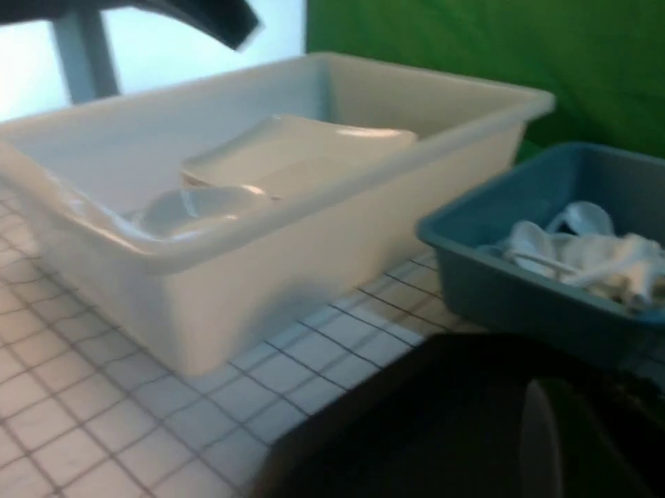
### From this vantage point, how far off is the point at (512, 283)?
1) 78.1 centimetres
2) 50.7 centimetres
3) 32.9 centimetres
2) 50.7 centimetres

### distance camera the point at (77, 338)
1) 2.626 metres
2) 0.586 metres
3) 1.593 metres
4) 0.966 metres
2) 0.586 metres

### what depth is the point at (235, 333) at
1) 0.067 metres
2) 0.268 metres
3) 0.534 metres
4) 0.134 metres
3) 0.534 metres

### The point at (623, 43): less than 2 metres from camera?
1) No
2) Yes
2) Yes

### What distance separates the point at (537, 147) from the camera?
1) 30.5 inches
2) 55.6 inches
1) 30.5 inches

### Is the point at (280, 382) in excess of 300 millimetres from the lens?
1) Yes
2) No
1) Yes

